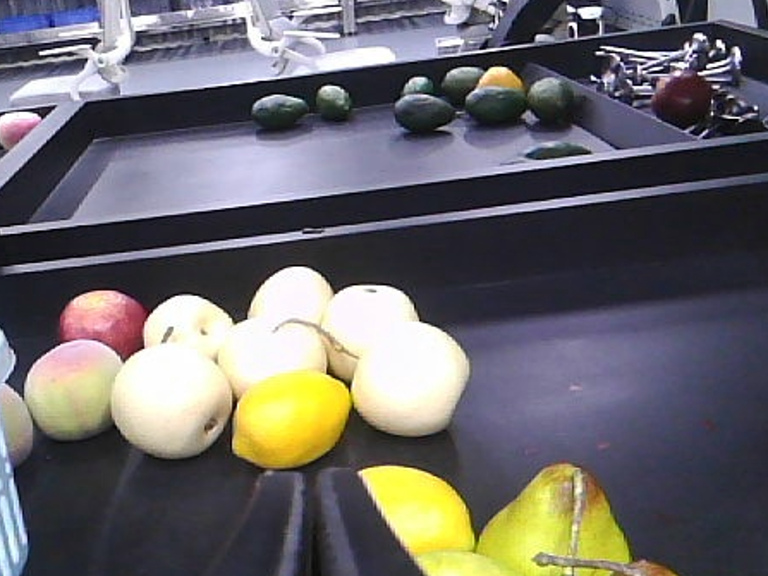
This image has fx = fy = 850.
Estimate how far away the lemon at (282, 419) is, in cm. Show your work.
Actual size ≈ 8.1 cm
Edge pixels: (232, 419), (347, 419)
Apparent size = 347 − 232 = 115 px
Distance from the camera = focal length × actual size ÷ apparent size = 850 × 8.1 ÷ 115 = 59.9 cm
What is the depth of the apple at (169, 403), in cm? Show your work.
Actual size ≈ 7.9 cm
Edge pixels: (146, 450), (196, 350)
Apparent size = √((196 − 146)² + (450 − 350)²) = 112 px
Distance from the camera = focal length × actual size ÷ apparent size = 850 × 7.9 ÷ 112 = 60.0 cm
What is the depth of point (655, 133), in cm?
109.1
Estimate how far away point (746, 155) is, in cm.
89.7
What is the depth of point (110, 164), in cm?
142.0
